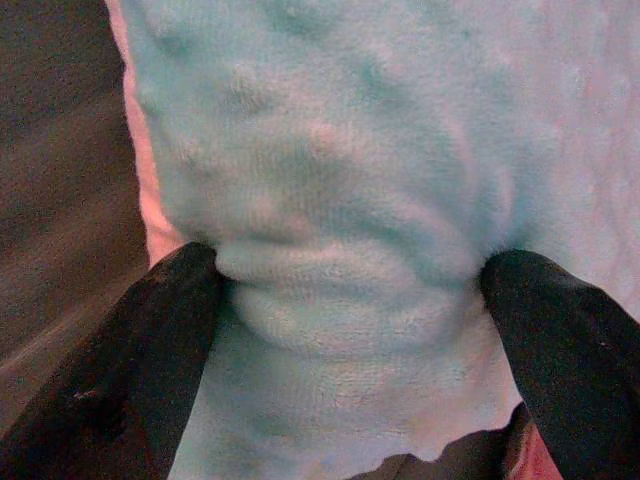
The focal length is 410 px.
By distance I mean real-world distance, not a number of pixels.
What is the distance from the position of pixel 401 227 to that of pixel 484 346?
0.045m

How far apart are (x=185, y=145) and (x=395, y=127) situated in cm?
4.2

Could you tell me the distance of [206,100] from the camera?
78 millimetres

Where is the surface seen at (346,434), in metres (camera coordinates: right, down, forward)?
(0.007, 0.046, 0.093)

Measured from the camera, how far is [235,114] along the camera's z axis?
7.7 cm

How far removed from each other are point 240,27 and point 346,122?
0.026 m

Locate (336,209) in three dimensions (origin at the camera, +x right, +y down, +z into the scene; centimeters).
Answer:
(0.3, -0.5, 7.7)

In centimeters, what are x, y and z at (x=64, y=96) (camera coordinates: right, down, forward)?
(-6.7, -3.7, 10.7)

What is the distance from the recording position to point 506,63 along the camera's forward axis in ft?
0.275

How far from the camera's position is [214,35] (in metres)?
0.074

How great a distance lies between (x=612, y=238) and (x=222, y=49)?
0.129 m

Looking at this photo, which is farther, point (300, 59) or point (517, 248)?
point (517, 248)

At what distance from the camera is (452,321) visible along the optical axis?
9.5 cm

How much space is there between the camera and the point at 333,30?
71 mm

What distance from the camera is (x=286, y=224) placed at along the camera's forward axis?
0.080m

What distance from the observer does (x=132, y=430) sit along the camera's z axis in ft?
0.200

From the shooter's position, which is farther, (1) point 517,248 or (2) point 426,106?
(1) point 517,248

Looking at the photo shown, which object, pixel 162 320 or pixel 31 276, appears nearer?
pixel 162 320

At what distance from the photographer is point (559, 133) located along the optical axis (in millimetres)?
98

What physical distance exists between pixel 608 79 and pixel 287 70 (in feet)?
0.337

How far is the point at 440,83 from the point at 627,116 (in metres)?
0.089
